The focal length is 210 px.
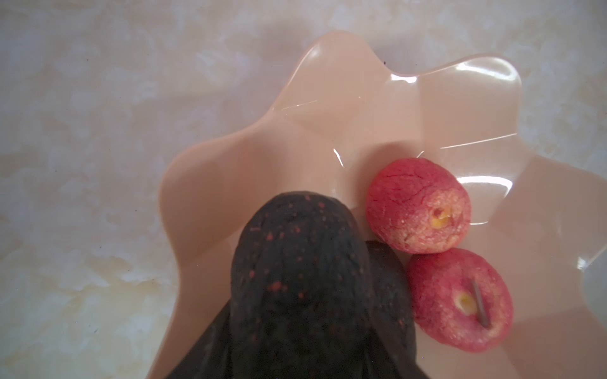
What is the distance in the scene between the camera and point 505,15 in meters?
0.206

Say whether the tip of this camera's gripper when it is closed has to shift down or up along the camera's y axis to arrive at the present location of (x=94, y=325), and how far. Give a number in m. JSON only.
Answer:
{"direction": "down", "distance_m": 0.033}

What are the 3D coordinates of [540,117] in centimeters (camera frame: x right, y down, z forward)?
(22.9, -6.2, 19.9)

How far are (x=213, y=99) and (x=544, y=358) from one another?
0.270 metres

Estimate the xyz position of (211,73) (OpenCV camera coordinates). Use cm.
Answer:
(-6.6, -8.4, 16.6)

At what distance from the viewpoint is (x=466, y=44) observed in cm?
19.7

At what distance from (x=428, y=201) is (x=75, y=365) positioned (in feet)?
0.771

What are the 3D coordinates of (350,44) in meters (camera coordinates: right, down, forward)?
(0.027, -0.068, 0.107)

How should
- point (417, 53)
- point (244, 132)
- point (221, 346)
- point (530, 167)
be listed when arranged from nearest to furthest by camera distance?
point (221, 346), point (244, 132), point (530, 167), point (417, 53)

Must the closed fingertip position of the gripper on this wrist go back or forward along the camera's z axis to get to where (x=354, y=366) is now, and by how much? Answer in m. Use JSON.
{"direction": "back", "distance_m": 0.029}

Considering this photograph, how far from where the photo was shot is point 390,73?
122 millimetres

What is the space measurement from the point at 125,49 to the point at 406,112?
0.208 metres

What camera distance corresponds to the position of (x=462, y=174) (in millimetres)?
150

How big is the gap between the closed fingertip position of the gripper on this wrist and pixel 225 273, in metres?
0.045

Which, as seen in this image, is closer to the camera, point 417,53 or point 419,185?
point 419,185

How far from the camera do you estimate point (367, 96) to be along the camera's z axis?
12.7 cm

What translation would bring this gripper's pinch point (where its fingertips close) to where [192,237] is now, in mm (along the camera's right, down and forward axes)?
(-49, -29, 8)

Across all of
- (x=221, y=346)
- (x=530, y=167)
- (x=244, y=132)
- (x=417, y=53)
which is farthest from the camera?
(x=417, y=53)

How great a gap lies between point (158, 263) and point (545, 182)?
25.6cm

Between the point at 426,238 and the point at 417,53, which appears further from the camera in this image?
the point at 417,53

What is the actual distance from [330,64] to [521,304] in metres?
0.188

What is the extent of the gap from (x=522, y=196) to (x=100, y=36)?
1.033 ft

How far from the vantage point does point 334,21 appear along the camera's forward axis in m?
0.183

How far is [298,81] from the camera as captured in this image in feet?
0.358

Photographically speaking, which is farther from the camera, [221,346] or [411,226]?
[411,226]

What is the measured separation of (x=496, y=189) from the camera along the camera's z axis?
0.473ft

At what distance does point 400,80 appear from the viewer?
125mm
